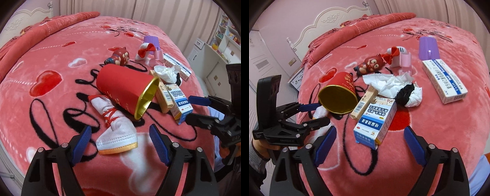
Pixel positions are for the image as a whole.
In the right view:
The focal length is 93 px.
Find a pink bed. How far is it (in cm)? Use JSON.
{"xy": [437, 135], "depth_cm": 9.9}
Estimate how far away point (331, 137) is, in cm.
9.6
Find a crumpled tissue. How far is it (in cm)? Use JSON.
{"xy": [389, 84], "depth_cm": 13.7}
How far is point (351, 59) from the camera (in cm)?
35.1
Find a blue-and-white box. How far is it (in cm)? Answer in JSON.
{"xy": [377, 120], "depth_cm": 12.2}
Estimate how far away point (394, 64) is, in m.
0.205
